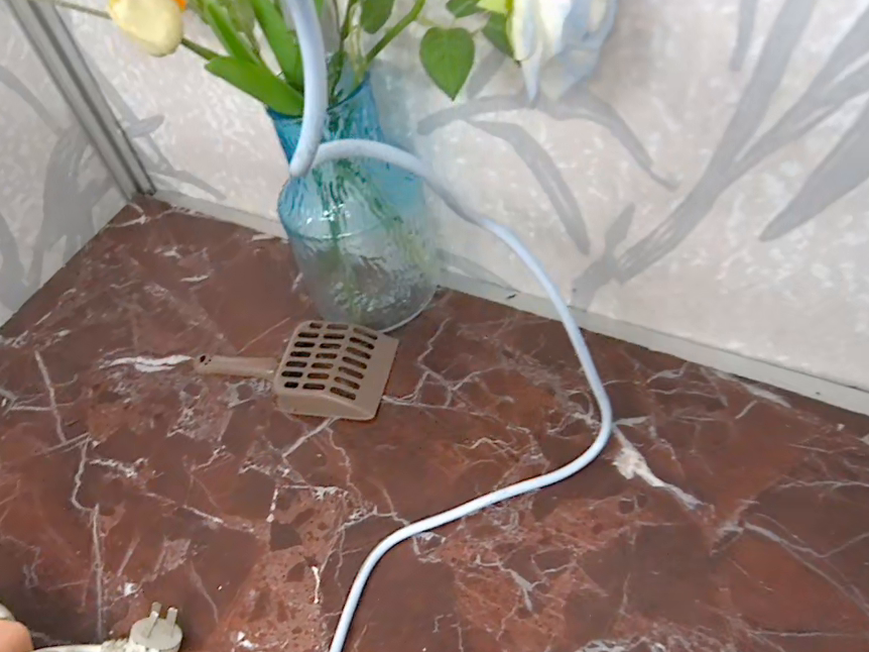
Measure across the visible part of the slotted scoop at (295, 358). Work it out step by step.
Physical span ≈ 8.2 cm
Edges: (288, 412), (300, 323)
Apparent span = sqrt((300 - 288)^2 + (412 - 323)^2) = 90 px
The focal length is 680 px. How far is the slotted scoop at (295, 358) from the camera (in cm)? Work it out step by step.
Distance from the camera = focal length * physical span / apparent span = 680 * 8.2 / 90 = 62.0 cm
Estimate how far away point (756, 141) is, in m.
0.43
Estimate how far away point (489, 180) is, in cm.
57.3
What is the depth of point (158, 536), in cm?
55.5
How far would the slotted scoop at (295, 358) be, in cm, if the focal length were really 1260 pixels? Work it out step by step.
Distance from the camera = focal length * physical span / apparent span = 1260 * 8.2 / 90 = 114.8 cm
